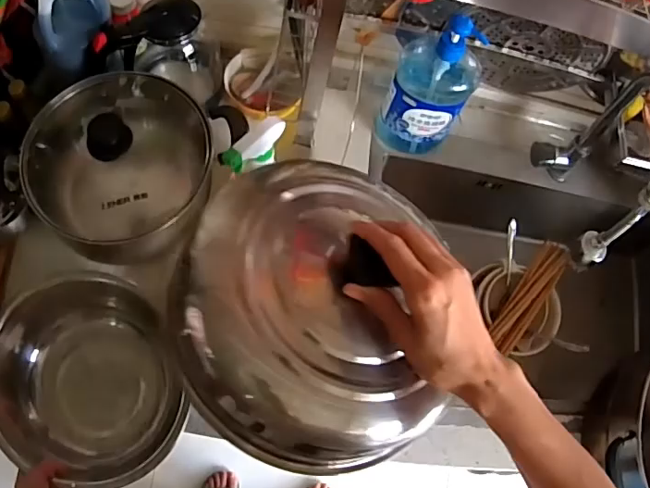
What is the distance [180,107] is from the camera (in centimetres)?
79.5

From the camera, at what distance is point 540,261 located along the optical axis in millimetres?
870

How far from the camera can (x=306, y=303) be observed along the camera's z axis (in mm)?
454

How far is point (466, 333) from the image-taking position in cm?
38.4

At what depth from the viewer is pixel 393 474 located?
1464mm

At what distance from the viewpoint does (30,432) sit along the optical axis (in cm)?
58.7

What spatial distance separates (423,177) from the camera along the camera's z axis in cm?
110.0

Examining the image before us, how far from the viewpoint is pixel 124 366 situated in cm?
72.4
